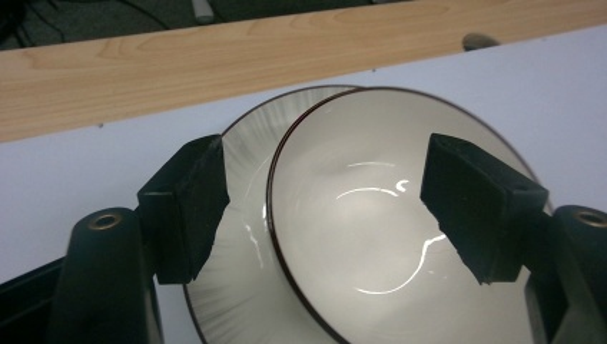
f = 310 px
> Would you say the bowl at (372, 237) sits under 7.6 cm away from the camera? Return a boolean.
False
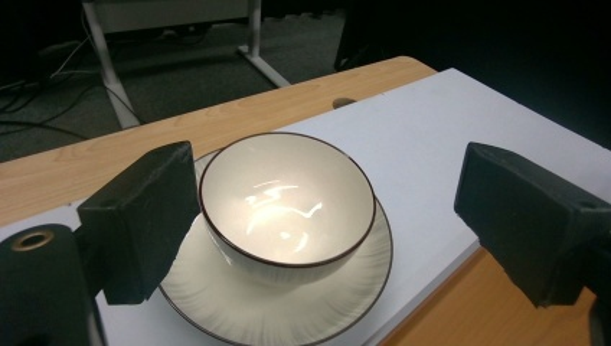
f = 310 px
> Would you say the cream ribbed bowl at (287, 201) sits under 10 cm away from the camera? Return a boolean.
False
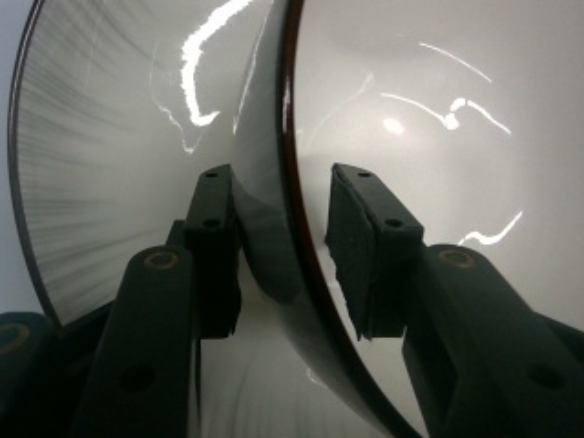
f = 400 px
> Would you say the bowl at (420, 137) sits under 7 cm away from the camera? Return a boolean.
False
